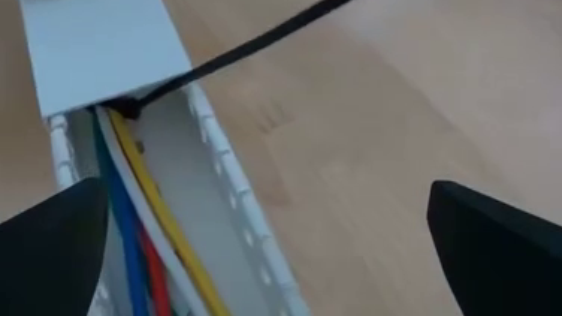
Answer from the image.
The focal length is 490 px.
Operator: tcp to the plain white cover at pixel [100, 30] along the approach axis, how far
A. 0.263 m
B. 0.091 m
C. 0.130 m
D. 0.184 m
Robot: B
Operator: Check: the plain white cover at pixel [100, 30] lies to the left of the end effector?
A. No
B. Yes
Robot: B
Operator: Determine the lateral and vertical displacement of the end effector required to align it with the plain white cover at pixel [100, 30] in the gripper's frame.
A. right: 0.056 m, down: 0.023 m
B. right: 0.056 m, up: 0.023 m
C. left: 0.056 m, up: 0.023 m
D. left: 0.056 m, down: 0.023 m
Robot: C
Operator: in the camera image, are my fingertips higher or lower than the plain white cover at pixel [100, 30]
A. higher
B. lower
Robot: B
